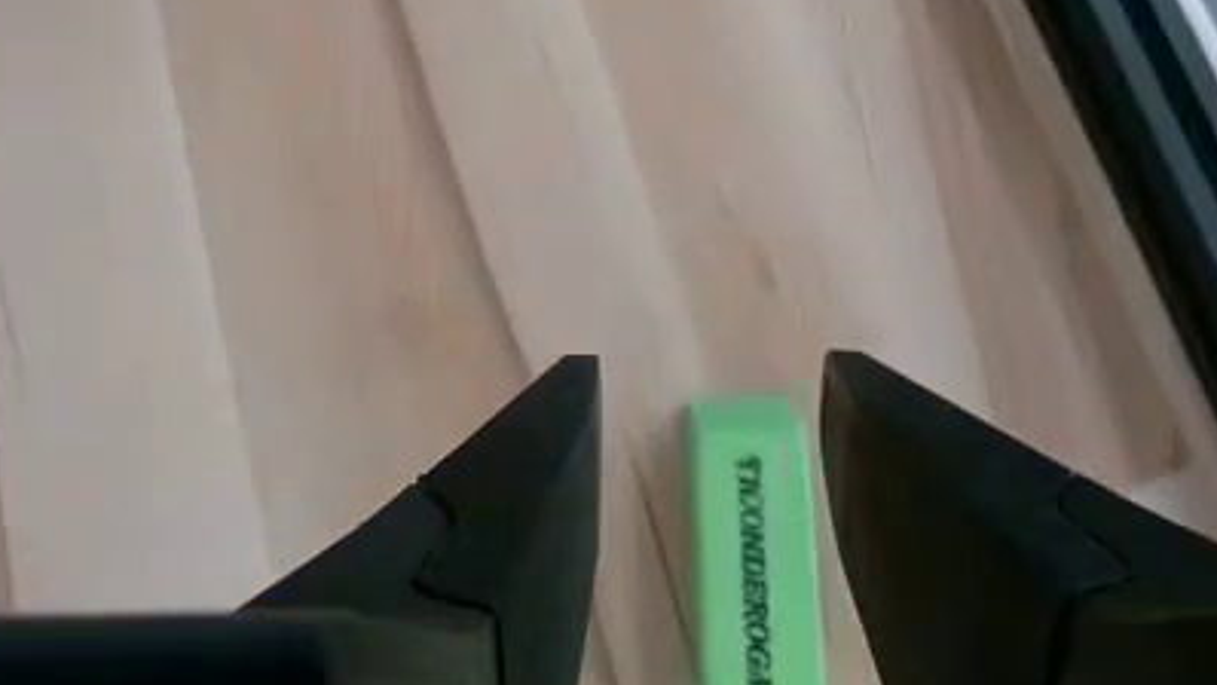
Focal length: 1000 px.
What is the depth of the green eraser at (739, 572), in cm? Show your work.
Actual span: about 2.2 cm
Edges: (693, 575), (819, 567)
Span in pixels = sqrt((819 - 693)^2 + (575 - 567)^2) = 126 px
Distance from the camera = focal length * actual span / span in pixels = 1000 * 2.2 / 126 = 17.5 cm
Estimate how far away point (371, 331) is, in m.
0.20
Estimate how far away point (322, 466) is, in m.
0.19
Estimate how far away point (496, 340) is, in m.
0.20
